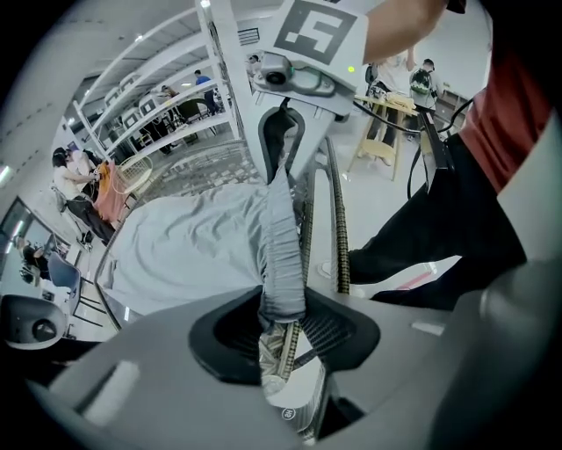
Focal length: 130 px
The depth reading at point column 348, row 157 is 133 centimeters.
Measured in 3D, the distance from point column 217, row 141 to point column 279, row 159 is 222 centimeters.
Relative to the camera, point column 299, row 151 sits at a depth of 13 centimeters.
